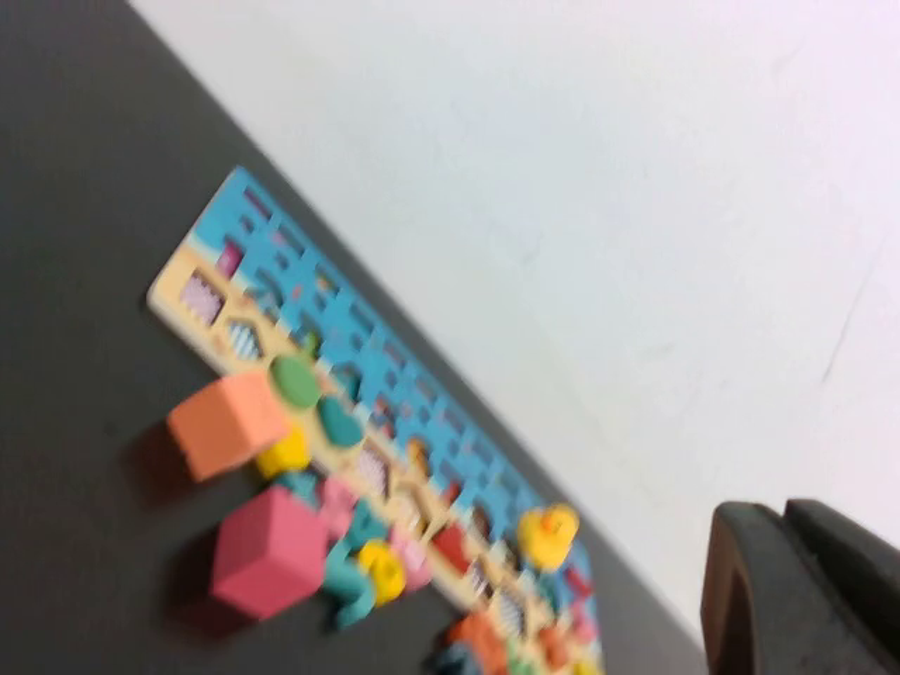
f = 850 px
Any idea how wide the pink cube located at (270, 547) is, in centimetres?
6.1 centimetres
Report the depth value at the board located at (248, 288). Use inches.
20.6 inches
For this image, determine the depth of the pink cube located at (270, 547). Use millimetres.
365 millimetres
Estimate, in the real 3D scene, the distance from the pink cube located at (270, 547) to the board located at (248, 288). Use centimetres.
20.4 centimetres
